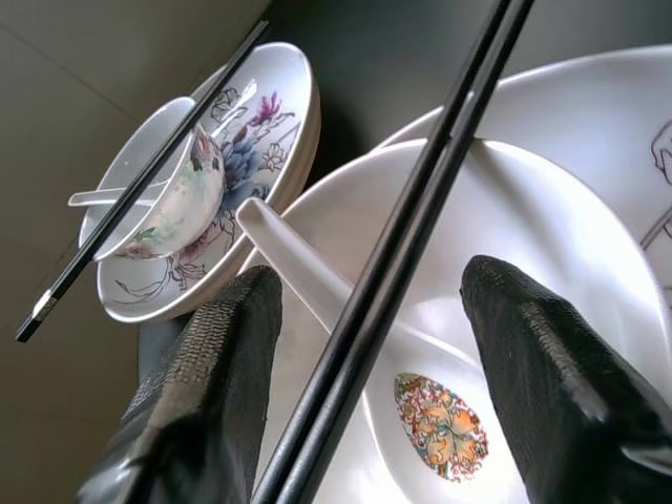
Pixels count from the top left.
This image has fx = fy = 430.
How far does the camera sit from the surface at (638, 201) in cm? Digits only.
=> 13.0
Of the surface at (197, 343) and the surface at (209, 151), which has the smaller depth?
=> surface at (197, 343)
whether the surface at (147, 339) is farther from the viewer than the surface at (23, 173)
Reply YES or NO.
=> NO
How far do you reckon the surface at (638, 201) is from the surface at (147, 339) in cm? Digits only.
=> 30.1
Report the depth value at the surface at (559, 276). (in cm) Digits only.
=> 12.1
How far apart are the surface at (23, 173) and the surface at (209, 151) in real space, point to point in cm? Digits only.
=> 27.6
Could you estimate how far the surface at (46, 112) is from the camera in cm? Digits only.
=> 41.5
